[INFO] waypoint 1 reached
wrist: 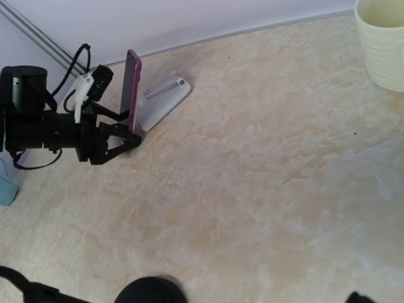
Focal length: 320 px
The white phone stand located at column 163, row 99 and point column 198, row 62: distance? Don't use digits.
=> four inches
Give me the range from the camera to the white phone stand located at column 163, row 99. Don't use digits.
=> twenty-two inches
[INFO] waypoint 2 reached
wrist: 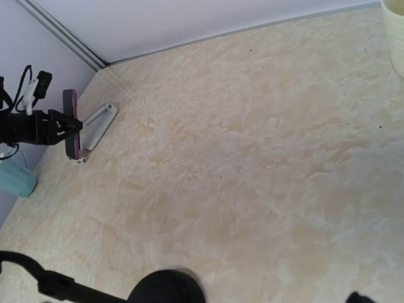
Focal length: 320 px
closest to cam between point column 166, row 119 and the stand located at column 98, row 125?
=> point column 166, row 119
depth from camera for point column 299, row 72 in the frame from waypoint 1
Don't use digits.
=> sixteen inches
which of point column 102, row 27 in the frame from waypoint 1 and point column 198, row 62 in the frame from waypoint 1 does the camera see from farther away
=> point column 102, row 27 in the frame from waypoint 1
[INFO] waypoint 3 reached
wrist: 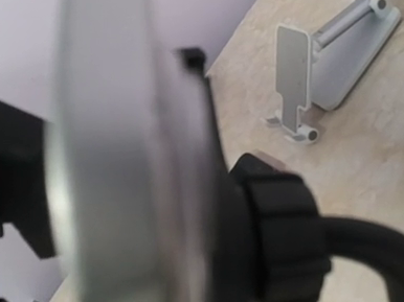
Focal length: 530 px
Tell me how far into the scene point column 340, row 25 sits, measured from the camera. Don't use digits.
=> eighteen inches
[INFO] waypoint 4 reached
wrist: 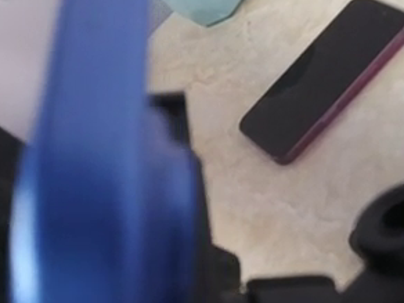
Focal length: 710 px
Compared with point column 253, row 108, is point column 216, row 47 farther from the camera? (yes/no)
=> yes
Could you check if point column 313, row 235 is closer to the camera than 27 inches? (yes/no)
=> yes
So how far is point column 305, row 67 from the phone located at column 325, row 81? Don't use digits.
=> one inch
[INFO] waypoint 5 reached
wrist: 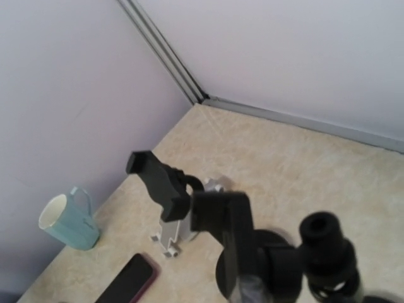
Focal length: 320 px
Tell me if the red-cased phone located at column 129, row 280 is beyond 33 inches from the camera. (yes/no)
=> no
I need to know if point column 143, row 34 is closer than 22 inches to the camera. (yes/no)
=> no
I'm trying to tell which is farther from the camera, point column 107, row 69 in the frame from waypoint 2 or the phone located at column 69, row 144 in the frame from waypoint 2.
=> point column 107, row 69 in the frame from waypoint 2
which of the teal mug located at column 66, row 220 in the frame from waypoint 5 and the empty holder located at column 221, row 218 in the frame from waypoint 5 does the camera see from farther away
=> the teal mug
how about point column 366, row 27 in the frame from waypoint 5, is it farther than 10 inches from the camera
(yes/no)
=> yes
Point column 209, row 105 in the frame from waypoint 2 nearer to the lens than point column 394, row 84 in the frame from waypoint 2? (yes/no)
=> no
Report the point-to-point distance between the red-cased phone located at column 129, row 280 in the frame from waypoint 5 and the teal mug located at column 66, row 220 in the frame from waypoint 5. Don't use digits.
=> seven inches
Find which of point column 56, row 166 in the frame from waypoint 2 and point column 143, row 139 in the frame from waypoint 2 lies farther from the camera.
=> point column 56, row 166 in the frame from waypoint 2
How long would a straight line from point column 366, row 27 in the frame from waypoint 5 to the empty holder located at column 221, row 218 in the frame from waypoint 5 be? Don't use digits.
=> thirteen inches
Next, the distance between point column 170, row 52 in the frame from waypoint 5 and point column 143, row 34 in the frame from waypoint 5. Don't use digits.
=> three inches
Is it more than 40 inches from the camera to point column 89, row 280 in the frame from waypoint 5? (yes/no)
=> no
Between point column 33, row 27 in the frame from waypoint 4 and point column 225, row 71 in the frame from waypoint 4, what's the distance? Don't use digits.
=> nine inches
